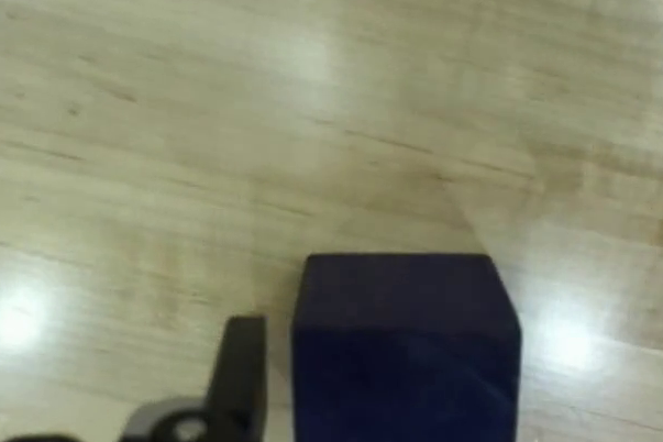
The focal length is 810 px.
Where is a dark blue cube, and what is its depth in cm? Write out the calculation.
Pixel: (406, 412)
Opposite edges: (293, 386), (518, 390)
Apparent span = √((518 − 293)² + (390 − 386)²) = 225 px
Actual span ≈ 4.8 cm
Distance from the camera = focal length × actual span / apparent span = 810 × 4.8 / 225 = 17.3 cm
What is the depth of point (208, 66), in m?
0.21
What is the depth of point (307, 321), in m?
0.17
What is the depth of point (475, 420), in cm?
17.3
